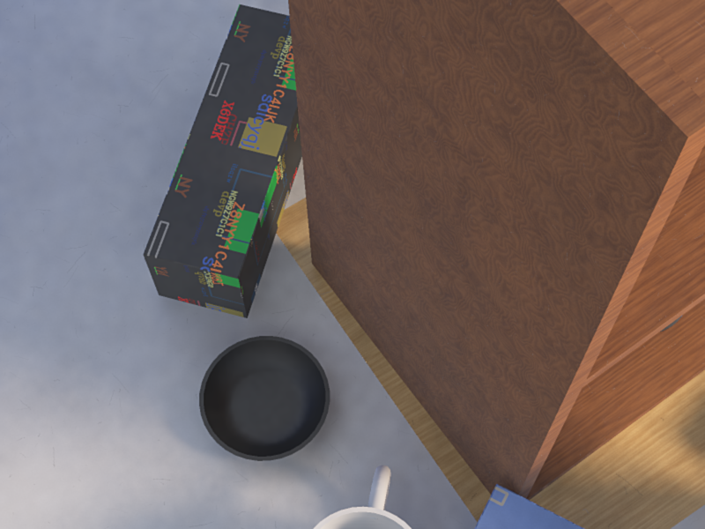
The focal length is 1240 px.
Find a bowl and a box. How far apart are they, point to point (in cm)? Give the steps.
Bowl: at (264, 398), depth ≈ 86.7 cm
Box: at (232, 172), depth ≈ 86.3 cm
Gap in the image plane ≈ 15.9 cm
Depth gap = 86.7 - 86.3 = 0.4 cm
Total distance = √(gap in the image plane² + depth gap²) = √(15.9² + 0.4²) = 15.9 cm
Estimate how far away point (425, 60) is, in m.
0.514
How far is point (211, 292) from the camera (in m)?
0.867
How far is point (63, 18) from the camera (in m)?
1.006
